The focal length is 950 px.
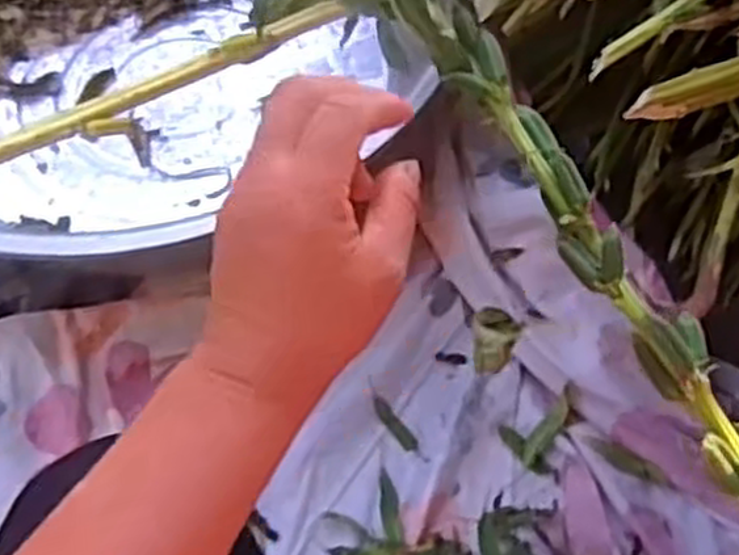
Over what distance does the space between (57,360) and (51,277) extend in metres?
0.095

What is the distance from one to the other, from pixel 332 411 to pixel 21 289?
34.5 cm

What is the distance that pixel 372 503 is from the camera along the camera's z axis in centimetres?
90.5

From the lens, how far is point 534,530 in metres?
0.874

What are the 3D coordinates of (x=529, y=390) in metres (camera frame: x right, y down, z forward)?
(0.157, 0.109, 0.924)

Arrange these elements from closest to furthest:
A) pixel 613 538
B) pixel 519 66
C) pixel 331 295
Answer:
1. pixel 331 295
2. pixel 613 538
3. pixel 519 66

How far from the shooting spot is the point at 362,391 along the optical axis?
3.090 ft

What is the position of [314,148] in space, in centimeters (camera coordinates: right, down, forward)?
(-1.9, -4.6, 34.2)

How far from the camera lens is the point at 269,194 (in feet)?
1.114

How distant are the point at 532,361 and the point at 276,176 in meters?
0.623

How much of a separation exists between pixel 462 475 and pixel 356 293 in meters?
0.600

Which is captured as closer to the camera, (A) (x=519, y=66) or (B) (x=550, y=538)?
(B) (x=550, y=538)

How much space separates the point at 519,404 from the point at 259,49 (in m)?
0.517

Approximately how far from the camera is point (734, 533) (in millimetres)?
837

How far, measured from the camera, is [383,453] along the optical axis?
0.924 metres

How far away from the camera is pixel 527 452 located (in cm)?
91.1

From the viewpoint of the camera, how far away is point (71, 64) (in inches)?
47.20

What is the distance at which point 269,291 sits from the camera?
0.336 metres

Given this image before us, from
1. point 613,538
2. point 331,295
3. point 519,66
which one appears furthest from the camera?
point 519,66

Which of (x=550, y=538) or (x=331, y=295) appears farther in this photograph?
(x=550, y=538)

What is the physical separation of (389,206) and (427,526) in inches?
22.62

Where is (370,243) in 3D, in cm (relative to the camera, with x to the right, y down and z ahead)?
(0.1, -1.3, 35.1)
